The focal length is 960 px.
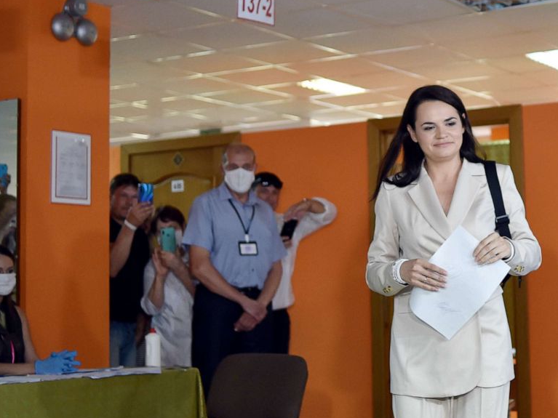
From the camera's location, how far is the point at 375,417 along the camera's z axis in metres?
5.95

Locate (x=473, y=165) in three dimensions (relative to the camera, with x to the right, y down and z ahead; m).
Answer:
(0.54, -0.12, 2.70)

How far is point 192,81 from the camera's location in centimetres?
950

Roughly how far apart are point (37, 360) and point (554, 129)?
3.11 m

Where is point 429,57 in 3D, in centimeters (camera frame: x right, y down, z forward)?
(133, -133, 850)

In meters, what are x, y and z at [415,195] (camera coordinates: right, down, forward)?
(0.38, -0.04, 2.71)

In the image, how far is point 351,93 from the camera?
1050cm

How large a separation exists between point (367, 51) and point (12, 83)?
349cm

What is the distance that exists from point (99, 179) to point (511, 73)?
16.2ft

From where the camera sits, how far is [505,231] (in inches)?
104

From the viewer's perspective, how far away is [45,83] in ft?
18.7

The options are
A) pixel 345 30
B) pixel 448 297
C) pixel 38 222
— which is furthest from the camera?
pixel 345 30

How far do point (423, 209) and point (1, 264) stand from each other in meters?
2.59

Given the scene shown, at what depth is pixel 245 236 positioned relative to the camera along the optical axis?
224 inches

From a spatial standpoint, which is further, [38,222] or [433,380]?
[38,222]

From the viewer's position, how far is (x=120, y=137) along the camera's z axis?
46.2ft

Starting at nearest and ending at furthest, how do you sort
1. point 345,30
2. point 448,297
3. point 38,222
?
1. point 448,297
2. point 38,222
3. point 345,30

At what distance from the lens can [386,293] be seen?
273cm

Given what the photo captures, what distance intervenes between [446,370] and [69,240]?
3.67m

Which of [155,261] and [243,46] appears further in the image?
[243,46]

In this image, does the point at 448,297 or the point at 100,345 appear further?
the point at 100,345

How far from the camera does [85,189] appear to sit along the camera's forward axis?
5.92 m

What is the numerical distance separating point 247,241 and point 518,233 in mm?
3134
